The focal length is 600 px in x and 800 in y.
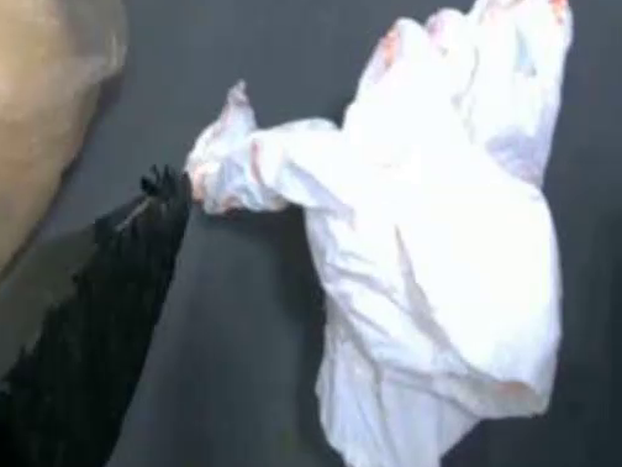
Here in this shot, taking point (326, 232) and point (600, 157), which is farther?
point (600, 157)

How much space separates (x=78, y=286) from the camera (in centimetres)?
9.1

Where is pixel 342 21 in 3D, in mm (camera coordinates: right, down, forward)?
(8, -40, 150)

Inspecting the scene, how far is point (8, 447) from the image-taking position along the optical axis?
0.256ft

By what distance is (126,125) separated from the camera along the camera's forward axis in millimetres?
139

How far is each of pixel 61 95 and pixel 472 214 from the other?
0.275 ft

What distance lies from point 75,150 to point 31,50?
2.1 cm

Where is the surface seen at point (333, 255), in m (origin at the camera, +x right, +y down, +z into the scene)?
(0.004, 0.002, 0.091)

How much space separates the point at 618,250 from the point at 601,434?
3.2cm

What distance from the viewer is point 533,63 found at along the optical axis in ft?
0.33

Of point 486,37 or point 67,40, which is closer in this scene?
point 486,37

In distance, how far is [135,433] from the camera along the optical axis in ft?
0.36

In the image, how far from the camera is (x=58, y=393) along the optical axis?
0.09 meters

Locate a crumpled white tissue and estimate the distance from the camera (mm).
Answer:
[442,244], 86 mm

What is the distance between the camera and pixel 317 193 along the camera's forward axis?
9.4 centimetres

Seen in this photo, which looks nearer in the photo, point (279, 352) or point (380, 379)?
point (380, 379)

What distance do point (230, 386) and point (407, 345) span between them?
0.04 metres

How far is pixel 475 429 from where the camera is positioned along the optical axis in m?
0.11
